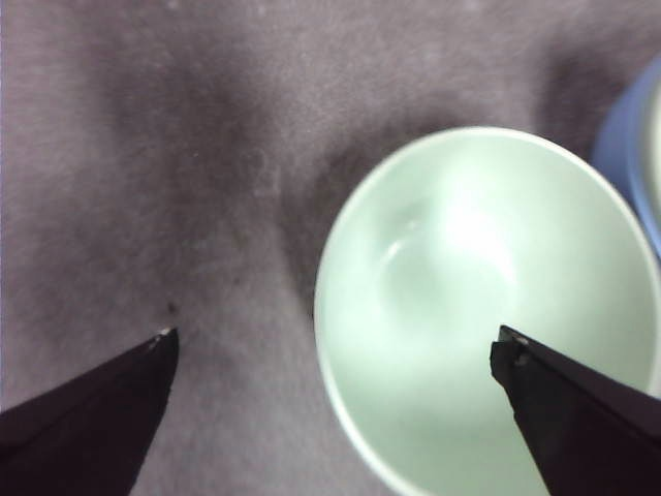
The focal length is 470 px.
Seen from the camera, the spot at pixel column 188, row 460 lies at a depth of 0.20 metres.
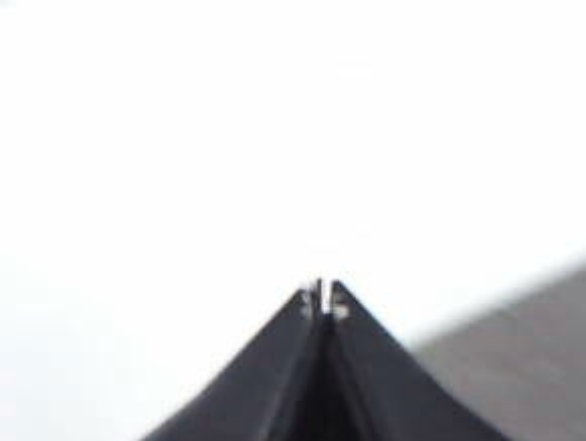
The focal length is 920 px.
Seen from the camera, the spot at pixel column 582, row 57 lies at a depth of 0.98 metres.
